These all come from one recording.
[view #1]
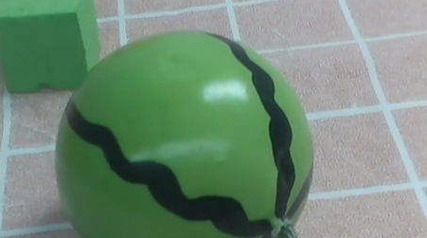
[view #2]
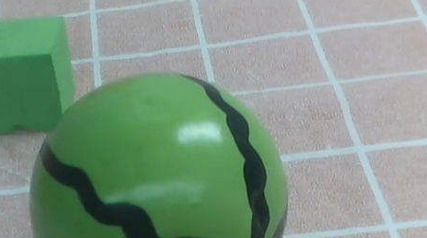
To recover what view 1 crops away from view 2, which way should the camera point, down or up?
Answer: up
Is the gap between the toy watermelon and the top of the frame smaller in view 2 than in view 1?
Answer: no
